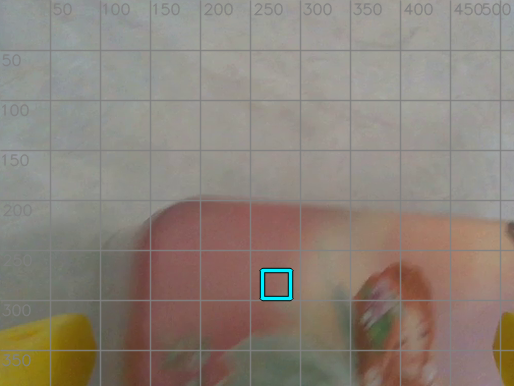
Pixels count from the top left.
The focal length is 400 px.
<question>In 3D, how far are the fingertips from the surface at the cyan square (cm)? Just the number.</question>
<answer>1.2</answer>
